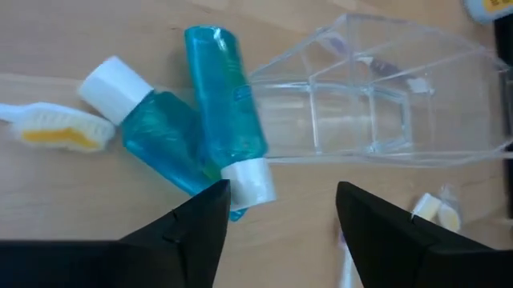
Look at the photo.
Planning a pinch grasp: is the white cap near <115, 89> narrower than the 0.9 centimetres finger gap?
no
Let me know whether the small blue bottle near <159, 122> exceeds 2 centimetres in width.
yes
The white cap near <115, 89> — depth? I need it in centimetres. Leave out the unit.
10.8
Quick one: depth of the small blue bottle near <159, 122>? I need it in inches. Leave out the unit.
4.5
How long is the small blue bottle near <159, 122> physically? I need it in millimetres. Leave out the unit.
68
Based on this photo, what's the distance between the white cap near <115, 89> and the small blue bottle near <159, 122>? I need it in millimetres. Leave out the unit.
22
